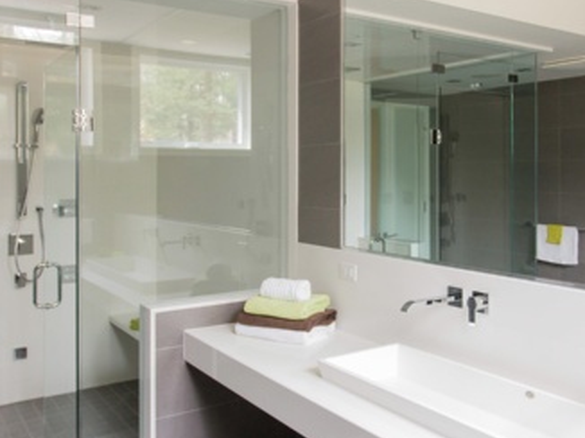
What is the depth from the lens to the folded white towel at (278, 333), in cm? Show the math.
Opposite edges: (234, 331), (335, 330)
Real size across the view ≈ 39.6 cm
Size in the image = √((335 - 234)² + (331 - 330)²) = 101 px
Focal length ≈ 690 px
Distance = focal length × real size / size in the image = 690 × 39.6 / 101 = 270.5 cm
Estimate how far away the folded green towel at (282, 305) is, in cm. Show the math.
Opposite edges: (243, 308), (330, 306)
Real size across the view ≈ 34.7 cm
Size in the image = √((330 - 243)² + (308 - 306)²) = 87 px
Distance = focal length × real size / size in the image = 690 × 34.7 / 87 = 275.2 cm
